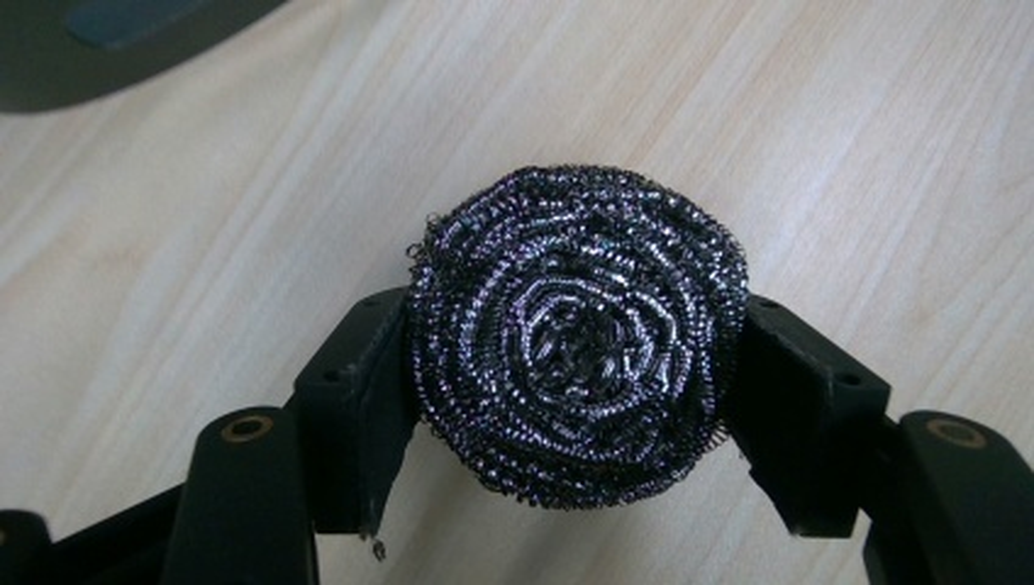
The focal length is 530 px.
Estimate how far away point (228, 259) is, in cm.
12.9
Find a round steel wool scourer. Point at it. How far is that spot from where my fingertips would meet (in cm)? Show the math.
Where the fingertips would meet: at (562, 327), depth ≈ 11.4 cm
Round steel wool scourer: at (579, 286), depth ≈ 7.3 cm
Forward = object depth - fingertip depth = 7.3 - 11.4 = -4.1 cm
Right of the fingertips ≈ -0.1 cm
Down from the fingertips ≈ -0.8 cm
Distance = sqrt(forward^2 + right^2 + down^2) = sqrt((-4.1)^2 + (-0.1)^2 + (-0.8)^2) = 4.2 cm
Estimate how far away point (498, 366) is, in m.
0.074
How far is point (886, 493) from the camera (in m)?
0.064
